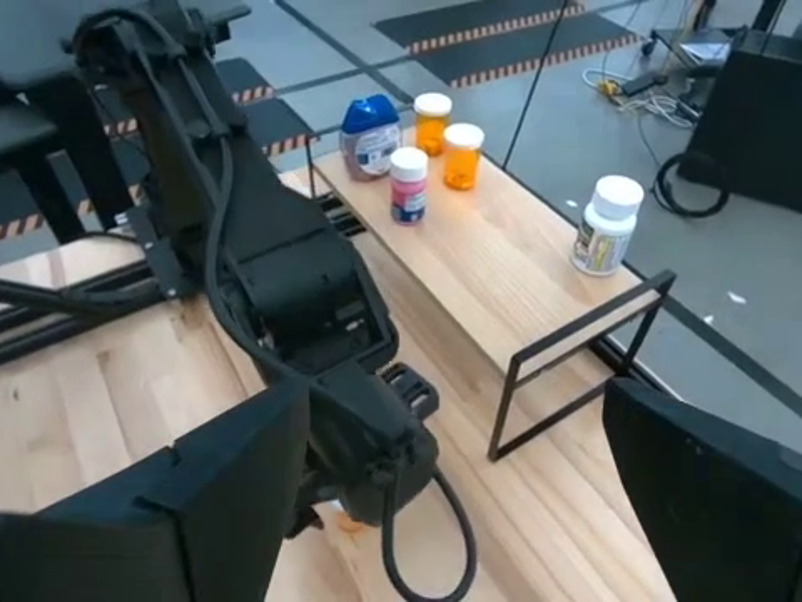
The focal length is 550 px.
What's the grasp width for the white bottle seen at (607, 226), in centimeters?
Roughly 4.9 centimetres.
How long is the white bottle seen at (607, 226) physically, in centimeters?
Roughly 10.0 centimetres.
Depth-wise, the white bottle seen at (607, 226) or the white cap seen at (461, 132): which comes first?
The white bottle.
